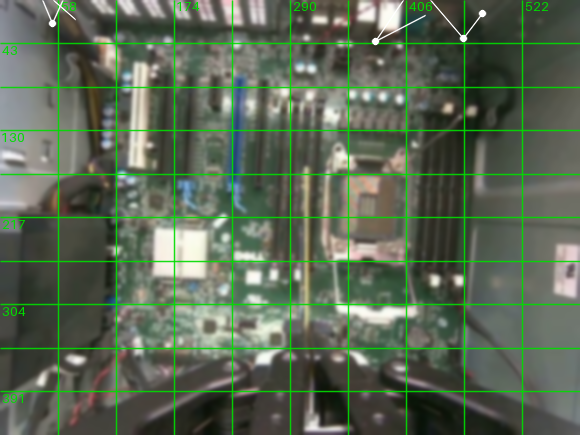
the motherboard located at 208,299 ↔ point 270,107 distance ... 7in
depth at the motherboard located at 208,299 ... 12in
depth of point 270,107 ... 12in
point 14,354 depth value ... 8in
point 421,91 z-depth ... 12in
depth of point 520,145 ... 10in
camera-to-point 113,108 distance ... 12in
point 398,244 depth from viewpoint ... 12in
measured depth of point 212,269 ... 12in
